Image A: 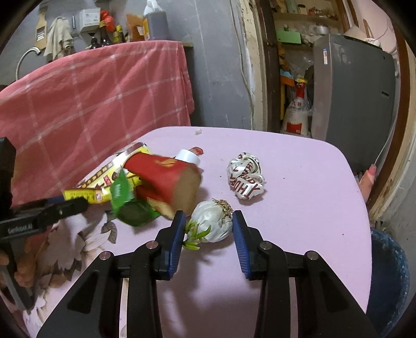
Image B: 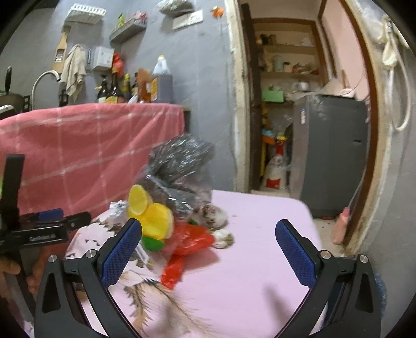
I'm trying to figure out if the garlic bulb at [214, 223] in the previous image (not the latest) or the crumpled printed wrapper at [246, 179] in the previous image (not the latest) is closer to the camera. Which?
The garlic bulb
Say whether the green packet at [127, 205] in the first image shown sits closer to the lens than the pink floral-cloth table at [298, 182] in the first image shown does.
Yes
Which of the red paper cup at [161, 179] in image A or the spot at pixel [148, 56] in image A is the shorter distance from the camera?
The red paper cup at [161, 179] in image A
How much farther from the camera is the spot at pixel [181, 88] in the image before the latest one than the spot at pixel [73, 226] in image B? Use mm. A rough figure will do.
342 mm
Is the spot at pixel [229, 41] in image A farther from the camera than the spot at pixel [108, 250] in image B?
Yes
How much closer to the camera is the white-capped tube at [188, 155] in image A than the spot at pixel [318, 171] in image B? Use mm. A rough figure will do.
635 mm
